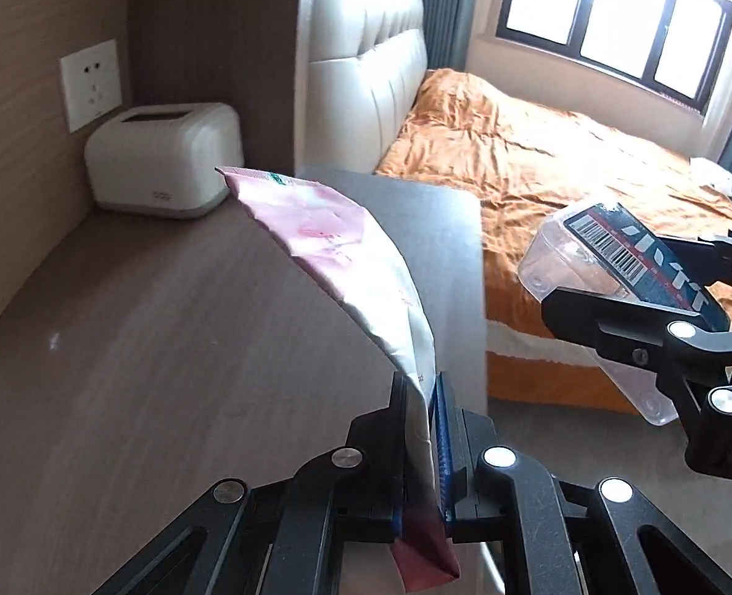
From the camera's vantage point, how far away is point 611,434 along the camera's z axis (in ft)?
3.269

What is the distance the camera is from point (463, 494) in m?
0.068

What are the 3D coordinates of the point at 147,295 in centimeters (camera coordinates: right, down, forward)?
(-17.9, -0.1, 27.3)

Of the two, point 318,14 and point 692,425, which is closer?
point 692,425

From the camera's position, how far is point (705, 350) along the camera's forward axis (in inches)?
2.44

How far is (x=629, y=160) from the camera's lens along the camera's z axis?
139.7 cm

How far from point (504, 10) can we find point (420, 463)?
8.362ft

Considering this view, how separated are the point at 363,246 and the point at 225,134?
311mm

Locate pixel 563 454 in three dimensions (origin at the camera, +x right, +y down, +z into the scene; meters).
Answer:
(0.582, 0.482, 0.965)

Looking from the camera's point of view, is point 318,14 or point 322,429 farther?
point 318,14

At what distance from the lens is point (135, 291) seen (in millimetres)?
275

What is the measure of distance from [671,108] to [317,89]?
8.391ft

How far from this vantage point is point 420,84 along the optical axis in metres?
1.551

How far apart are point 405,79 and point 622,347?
1287 mm

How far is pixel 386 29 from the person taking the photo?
0.884 metres

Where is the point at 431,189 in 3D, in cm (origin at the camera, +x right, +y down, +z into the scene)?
(7.2, -12.1, 41.0)

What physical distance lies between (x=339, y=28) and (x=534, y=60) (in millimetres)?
1953

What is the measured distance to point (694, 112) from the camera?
1.623 meters

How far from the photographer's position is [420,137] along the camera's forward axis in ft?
3.931

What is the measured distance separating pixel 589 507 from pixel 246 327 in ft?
0.781

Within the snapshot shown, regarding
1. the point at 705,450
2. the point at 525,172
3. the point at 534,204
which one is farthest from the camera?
the point at 525,172

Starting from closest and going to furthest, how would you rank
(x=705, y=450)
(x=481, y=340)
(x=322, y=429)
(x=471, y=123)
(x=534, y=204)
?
(x=705, y=450), (x=322, y=429), (x=481, y=340), (x=534, y=204), (x=471, y=123)

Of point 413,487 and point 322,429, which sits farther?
point 322,429
